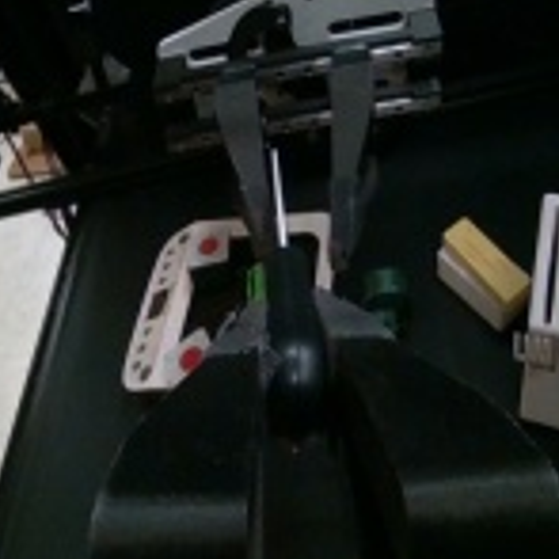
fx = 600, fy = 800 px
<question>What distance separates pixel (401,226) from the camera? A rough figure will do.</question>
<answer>~561mm.</answer>
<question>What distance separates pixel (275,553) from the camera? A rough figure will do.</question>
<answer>~402mm.</answer>
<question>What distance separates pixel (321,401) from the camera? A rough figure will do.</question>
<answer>~103mm.</answer>
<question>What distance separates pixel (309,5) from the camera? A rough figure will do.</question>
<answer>~289mm.</answer>
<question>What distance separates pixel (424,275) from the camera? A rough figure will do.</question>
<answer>~521mm.</answer>
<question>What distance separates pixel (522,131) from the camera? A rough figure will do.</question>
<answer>~603mm.</answer>
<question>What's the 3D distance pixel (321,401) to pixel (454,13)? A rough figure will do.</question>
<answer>~733mm.</answer>
